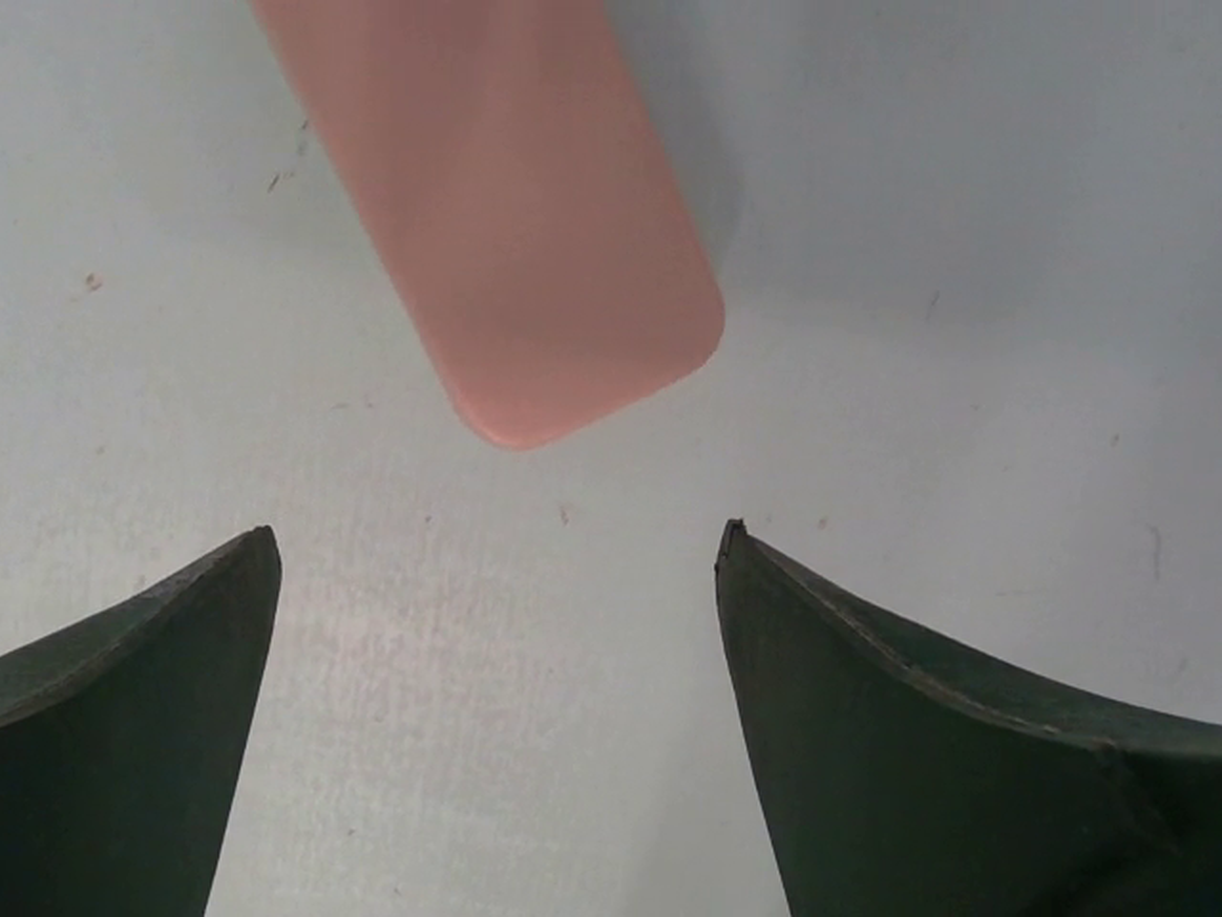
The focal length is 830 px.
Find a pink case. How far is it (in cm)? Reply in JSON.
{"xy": [476, 113], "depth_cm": 18.4}
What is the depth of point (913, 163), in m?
0.216
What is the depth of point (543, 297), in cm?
19.4
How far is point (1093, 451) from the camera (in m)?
0.236
